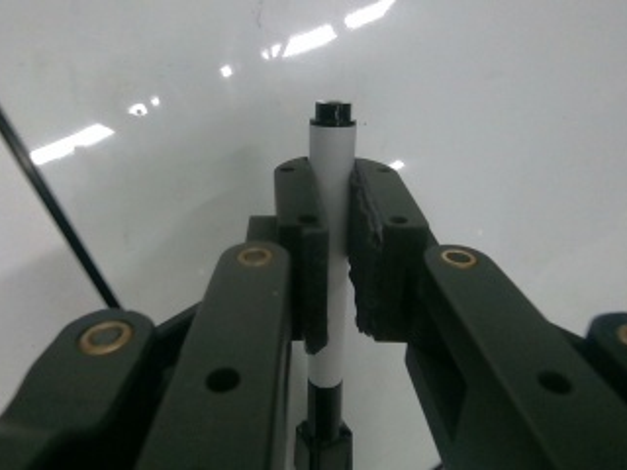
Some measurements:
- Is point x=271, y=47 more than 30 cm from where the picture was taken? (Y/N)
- N
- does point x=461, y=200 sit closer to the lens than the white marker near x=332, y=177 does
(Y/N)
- N
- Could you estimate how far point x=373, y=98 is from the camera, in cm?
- 13.0 cm
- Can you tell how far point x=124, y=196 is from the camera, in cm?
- 10.8 cm
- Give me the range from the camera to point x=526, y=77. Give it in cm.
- 15.1 cm
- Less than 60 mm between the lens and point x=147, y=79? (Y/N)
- N
